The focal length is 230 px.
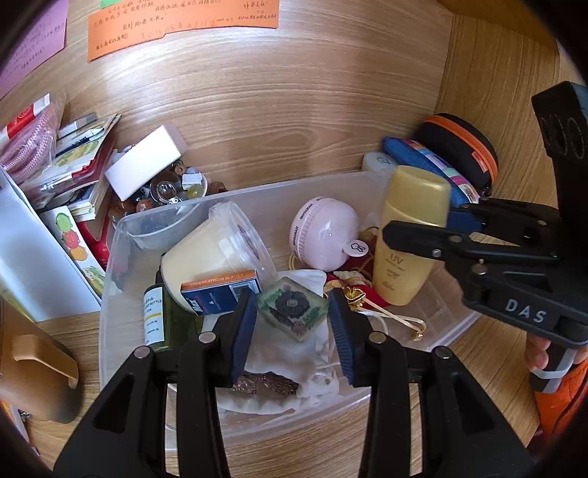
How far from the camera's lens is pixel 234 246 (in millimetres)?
126

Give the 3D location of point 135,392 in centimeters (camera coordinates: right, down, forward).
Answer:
(-4.9, 4.8, 4.4)

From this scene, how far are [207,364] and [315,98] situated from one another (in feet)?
0.966

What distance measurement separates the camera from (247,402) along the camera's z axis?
10.0 centimetres

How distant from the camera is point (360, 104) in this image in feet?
0.908

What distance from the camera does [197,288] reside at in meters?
0.115

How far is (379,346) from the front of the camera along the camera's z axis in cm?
7.0

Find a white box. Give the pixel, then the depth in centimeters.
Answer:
(142, 165), 15.4 centimeters

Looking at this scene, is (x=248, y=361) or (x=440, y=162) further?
(x=440, y=162)

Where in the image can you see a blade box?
(220, 294)

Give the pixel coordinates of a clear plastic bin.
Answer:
(110,294)

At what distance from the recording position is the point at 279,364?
0.093 metres

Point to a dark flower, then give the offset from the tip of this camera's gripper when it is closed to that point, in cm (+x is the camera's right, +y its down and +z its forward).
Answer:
(293,309), offset (0.0, 0.4, -1.2)

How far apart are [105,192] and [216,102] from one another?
14.9 centimetres

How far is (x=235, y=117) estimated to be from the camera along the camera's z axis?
0.229m

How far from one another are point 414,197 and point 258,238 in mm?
113

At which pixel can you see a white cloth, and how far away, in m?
[294,364], 0.098 m

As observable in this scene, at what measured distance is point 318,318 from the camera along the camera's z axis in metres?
0.115

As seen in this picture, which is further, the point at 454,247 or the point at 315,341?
the point at 315,341

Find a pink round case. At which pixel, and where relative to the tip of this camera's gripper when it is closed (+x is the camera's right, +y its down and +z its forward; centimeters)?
(325,235), offset (2.4, -3.7, 3.9)

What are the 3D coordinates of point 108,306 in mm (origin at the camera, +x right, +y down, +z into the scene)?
(-109, 40, 95)

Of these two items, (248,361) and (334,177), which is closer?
(248,361)
